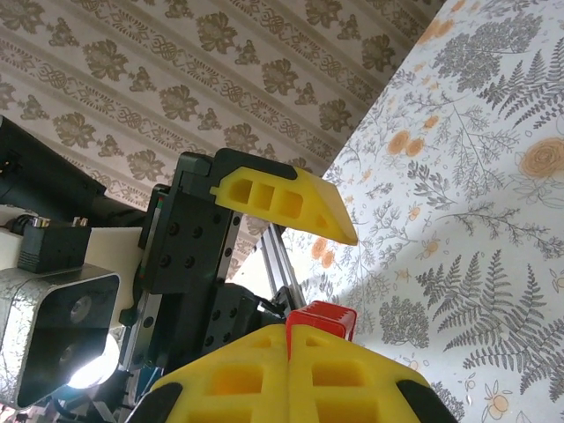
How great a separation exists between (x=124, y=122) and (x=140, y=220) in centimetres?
50.1

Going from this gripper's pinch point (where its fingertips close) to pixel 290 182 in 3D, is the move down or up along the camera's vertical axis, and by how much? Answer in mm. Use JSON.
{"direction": "up", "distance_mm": 48}

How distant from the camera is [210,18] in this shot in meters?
0.588

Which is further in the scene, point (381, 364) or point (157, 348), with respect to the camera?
point (157, 348)

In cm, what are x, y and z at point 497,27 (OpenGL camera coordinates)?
(27.0, 23.3, -43.1)

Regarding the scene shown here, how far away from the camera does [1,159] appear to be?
0.542 ft

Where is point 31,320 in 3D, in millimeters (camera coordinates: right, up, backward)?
(-80, -34, -107)

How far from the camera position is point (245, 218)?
2.526 feet

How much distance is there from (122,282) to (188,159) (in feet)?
0.233

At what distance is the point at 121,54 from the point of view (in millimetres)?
587

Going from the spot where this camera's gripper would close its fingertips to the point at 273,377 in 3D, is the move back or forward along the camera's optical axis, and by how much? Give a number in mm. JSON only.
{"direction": "back", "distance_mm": 28}

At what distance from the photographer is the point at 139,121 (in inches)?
25.21

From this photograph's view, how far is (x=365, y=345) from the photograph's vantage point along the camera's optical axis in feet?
1.267

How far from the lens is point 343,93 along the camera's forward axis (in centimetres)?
68.6

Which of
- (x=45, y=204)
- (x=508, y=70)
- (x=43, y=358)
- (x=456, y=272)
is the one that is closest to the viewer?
(x=43, y=358)

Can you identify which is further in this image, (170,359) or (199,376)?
(170,359)

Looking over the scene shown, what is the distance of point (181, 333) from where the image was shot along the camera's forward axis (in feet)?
0.610

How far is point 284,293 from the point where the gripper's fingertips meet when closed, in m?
0.497

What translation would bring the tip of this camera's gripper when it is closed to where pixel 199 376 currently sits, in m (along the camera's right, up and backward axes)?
(-0.018, 0.004, 0.027)

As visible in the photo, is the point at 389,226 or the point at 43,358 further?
the point at 389,226

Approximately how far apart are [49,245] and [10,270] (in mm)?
14

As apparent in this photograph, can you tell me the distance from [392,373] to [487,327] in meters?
0.270

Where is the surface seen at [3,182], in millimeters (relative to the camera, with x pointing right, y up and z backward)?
(-138, 14, -168)

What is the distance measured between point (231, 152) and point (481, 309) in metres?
0.261

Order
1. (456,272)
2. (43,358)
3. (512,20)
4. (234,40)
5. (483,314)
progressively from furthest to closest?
(234,40)
(512,20)
(456,272)
(483,314)
(43,358)

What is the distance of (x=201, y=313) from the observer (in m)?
0.196
